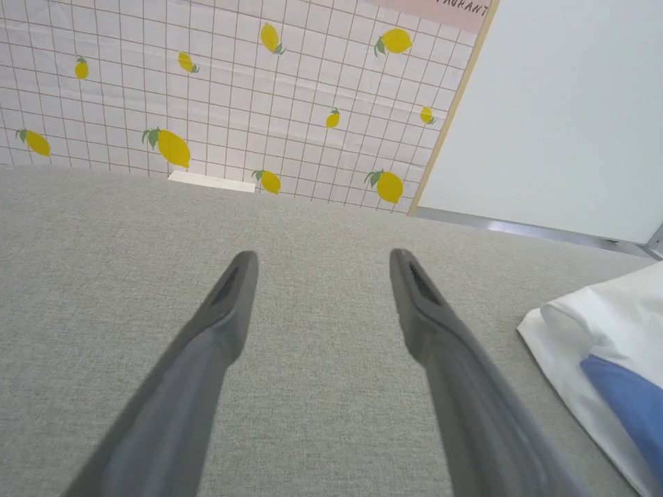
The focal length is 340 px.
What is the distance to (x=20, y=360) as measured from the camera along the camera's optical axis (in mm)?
176

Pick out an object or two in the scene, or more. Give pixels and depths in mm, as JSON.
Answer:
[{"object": "lemon-print grid wall", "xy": [180, 97], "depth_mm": 771}, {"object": "garment", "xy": [650, 345], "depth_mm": 241}, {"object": "white panel", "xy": [594, 111], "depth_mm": 1063}]

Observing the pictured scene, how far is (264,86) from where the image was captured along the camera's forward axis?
2.553 feet

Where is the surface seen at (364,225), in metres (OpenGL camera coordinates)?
(0.038, 0.028, -0.395)

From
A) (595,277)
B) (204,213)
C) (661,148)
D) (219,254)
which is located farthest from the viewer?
(661,148)

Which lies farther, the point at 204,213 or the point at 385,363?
the point at 204,213

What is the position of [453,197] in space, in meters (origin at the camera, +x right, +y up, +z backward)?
(0.420, 0.178, -1.196)

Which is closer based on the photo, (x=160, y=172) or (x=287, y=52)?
(x=287, y=52)

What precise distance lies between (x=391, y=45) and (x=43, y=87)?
2.682 ft

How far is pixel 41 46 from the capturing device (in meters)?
0.671

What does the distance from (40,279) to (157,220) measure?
0.110m

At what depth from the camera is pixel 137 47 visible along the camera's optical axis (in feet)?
2.296

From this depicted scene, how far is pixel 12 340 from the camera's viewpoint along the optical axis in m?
0.183

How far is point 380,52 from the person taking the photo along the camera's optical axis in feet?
2.509

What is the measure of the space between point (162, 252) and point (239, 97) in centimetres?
63.5

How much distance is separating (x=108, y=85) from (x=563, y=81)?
4.058 ft

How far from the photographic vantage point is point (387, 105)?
2.737 ft

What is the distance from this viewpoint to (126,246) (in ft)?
0.888
